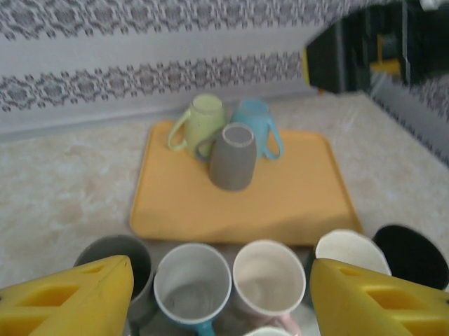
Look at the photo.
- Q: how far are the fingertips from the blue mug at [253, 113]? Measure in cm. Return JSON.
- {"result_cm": 41.1}
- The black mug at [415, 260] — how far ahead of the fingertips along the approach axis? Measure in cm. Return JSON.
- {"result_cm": 20.6}
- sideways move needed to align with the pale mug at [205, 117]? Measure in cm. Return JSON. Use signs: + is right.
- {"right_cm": -2.9}
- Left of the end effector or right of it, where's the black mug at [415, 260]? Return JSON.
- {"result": "right"}
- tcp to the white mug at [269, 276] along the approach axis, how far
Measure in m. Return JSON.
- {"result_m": 0.188}
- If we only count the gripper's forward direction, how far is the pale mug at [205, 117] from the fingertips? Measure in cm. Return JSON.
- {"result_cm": 39.2}
